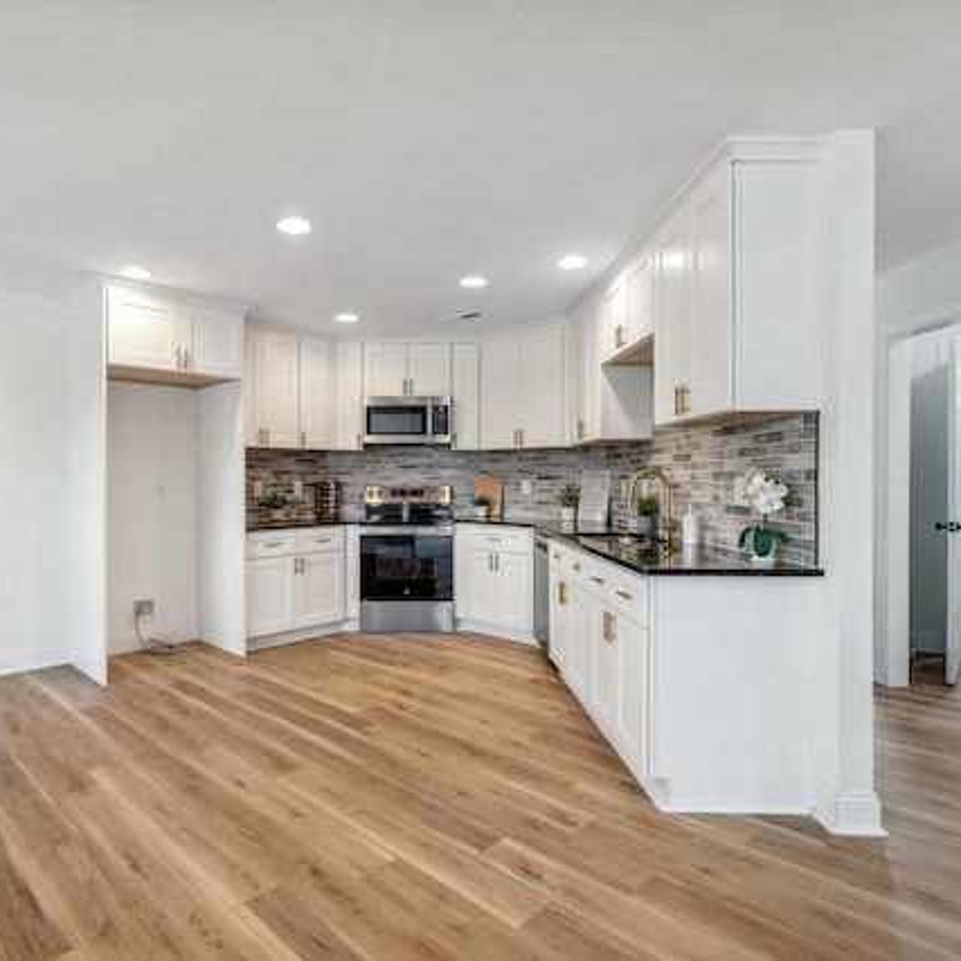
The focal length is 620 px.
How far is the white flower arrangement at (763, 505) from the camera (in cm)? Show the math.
Edges: (764, 470), (757, 561)
True size ≈ 35.8 cm
Apparent size = √((764 - 757)² + (561 - 470)²) = 91 px
Depth = focal length × true size / apparent size = 620 × 35.8 / 91 = 243.9 cm
